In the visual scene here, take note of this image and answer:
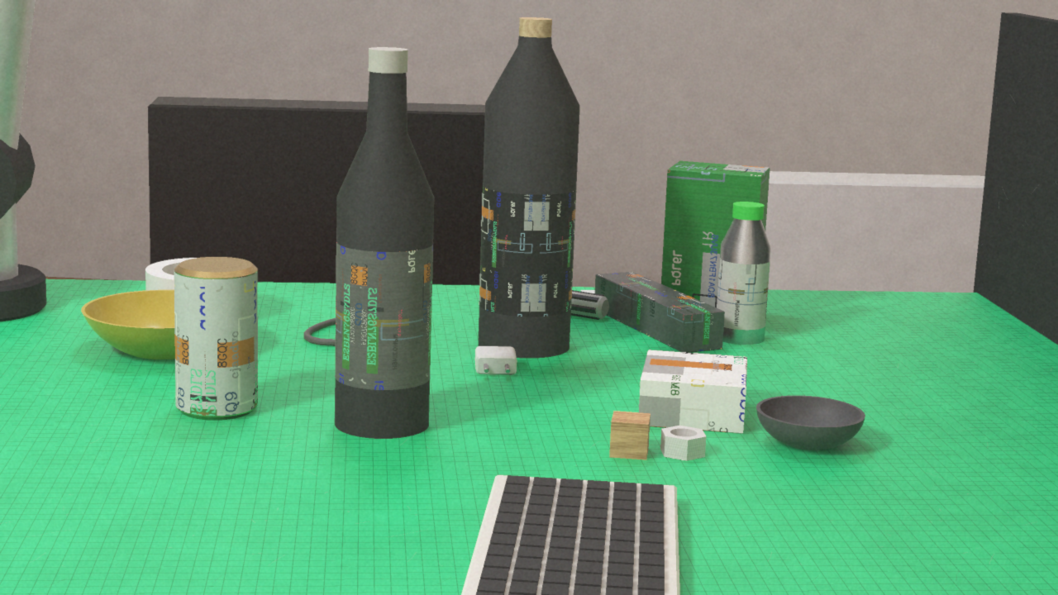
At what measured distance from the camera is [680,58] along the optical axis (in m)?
4.393

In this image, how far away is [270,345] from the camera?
5.153ft

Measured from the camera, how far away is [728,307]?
163.6cm

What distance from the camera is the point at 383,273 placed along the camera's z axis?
1282mm

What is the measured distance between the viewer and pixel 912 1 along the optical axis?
4328 millimetres

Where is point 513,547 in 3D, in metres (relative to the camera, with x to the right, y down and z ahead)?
(-0.010, 0.158, 1.056)

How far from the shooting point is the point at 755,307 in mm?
1633

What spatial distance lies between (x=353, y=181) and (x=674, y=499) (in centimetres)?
35.1

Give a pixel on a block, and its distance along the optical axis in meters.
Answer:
(630, 435), 1.283 meters

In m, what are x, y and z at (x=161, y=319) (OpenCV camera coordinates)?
(-0.350, 0.021, 1.591)

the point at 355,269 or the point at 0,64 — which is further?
the point at 0,64

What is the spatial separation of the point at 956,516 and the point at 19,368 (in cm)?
80.8

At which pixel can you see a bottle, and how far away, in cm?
(529, 201), 152.7 cm

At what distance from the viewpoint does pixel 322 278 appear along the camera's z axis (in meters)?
3.019

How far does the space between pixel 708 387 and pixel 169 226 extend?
1.808 meters

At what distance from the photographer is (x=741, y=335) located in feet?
5.371

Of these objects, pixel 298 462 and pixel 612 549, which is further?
pixel 298 462

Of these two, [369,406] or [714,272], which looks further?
[714,272]

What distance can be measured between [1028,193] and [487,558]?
95.3cm
